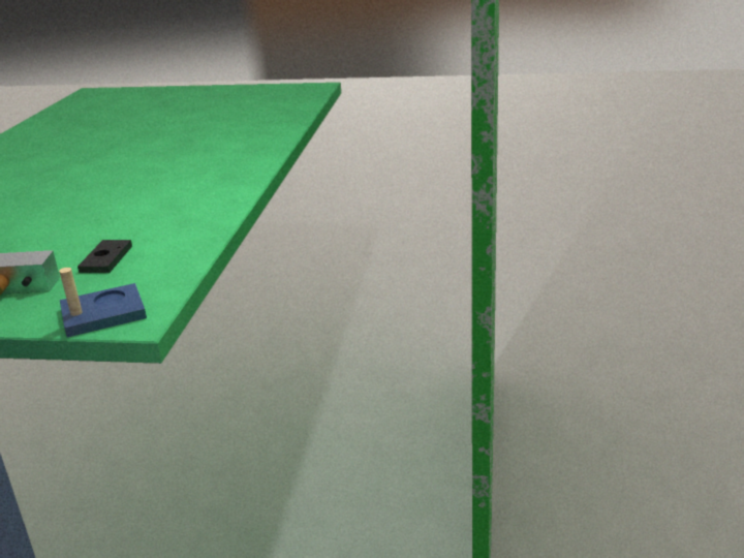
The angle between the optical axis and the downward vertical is 63 degrees.
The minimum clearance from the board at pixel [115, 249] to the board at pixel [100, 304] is 7.5 cm.
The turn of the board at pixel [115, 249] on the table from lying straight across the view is 84 degrees.
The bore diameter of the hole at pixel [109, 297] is 3.8 cm.
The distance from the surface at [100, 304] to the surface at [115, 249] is 15.6 cm.
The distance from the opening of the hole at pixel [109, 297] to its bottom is 0.5 cm.
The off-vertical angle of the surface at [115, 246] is 90 degrees.
